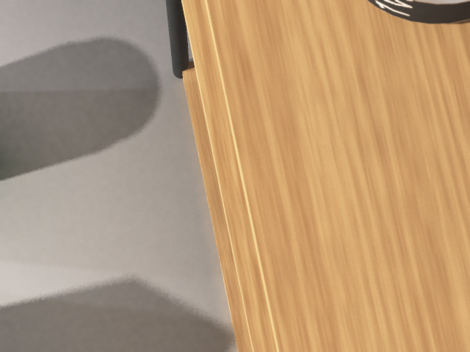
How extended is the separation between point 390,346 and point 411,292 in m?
0.023

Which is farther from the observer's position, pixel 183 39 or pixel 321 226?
pixel 183 39

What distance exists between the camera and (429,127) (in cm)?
75.7

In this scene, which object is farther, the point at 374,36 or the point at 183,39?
the point at 183,39

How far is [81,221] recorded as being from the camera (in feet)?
4.143

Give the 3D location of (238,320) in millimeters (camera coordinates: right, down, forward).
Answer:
(2, 92, 1232)

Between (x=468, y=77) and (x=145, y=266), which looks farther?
(x=145, y=266)

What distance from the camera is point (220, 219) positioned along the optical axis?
1.246m

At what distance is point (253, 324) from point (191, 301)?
269mm

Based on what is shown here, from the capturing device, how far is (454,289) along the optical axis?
2.437ft

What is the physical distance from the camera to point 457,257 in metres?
0.746

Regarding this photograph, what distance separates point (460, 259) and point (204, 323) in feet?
1.700

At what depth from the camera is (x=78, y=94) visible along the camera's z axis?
4.204 feet

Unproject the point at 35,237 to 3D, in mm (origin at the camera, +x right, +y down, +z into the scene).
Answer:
(-129, 40, 1261)

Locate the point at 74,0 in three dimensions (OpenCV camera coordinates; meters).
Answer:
(-0.107, -0.117, 1.296)

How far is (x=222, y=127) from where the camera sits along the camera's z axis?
1.008 m

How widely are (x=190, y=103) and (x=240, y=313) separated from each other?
0.142 meters

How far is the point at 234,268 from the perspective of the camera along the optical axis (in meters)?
1.239

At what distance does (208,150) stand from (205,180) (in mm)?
20

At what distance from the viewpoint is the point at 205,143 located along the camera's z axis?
1.257 meters

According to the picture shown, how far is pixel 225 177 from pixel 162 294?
0.265m
